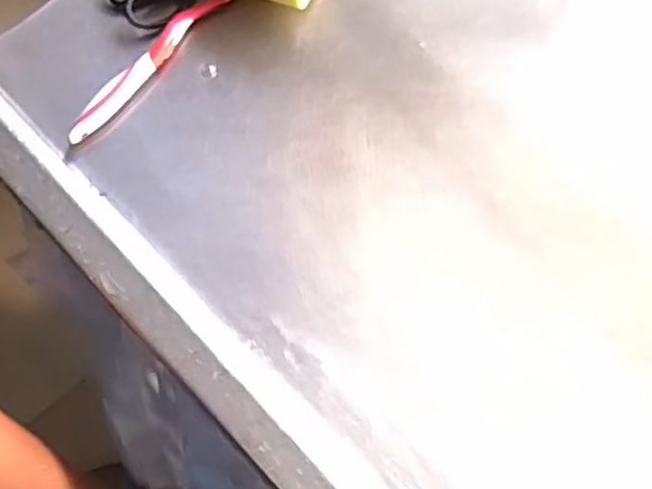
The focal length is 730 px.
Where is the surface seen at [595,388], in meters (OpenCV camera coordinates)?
(0.150, 0.081, 0.444)

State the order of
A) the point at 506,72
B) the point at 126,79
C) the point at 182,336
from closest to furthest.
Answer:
the point at 182,336 < the point at 126,79 < the point at 506,72

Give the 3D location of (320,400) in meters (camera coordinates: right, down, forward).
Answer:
(-0.005, 0.086, 0.409)

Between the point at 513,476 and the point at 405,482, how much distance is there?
0.194 feet

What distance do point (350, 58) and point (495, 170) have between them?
116 millimetres

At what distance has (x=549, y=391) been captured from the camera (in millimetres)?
436

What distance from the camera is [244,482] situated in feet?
2.072

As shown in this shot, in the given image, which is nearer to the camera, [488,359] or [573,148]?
[488,359]

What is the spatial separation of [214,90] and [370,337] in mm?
184

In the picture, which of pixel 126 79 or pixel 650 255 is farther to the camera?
pixel 650 255

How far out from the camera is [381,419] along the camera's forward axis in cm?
41.1

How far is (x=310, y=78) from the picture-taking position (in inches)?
18.64

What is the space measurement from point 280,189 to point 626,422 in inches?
9.29

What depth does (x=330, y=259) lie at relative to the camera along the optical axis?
0.435m

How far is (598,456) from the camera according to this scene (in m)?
0.430

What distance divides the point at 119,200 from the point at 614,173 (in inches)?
12.79

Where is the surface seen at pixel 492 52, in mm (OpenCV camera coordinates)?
(106, -126, 491)

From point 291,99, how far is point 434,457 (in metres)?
0.230

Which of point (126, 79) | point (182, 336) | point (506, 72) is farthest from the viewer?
point (506, 72)

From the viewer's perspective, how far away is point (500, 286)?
449mm

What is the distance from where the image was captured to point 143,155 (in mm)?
445

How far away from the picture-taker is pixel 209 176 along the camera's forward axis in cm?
44.4

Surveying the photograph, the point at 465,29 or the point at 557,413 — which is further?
the point at 465,29
